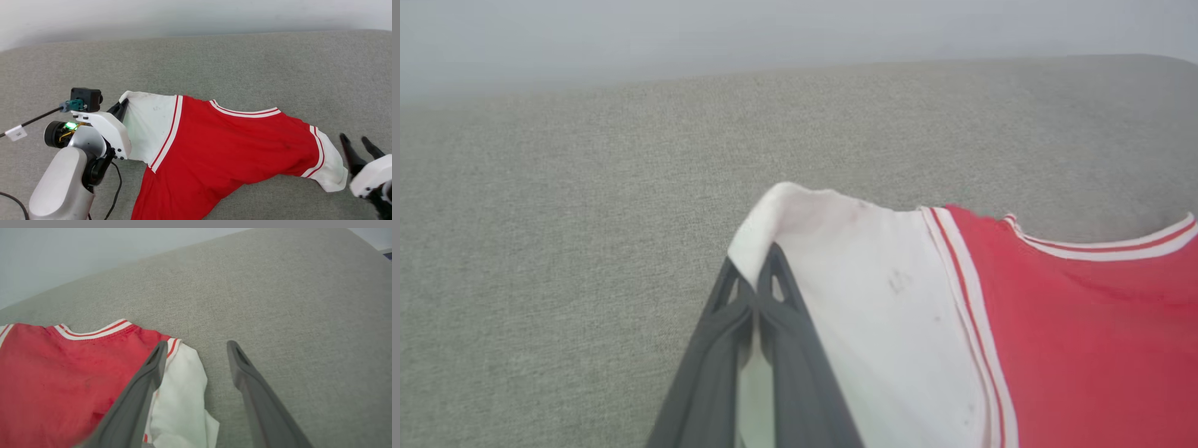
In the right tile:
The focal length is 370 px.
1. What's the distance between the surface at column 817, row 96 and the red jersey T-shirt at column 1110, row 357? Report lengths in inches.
approx. 9.9 in
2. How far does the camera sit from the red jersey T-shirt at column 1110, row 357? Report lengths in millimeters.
approx. 189 mm
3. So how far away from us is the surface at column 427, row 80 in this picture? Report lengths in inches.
approx. 14.5 in
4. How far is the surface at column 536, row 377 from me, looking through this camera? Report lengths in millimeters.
approx. 157 mm
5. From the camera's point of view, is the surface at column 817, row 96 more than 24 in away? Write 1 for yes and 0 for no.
0
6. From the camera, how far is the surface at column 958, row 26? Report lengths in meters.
approx. 0.541 m
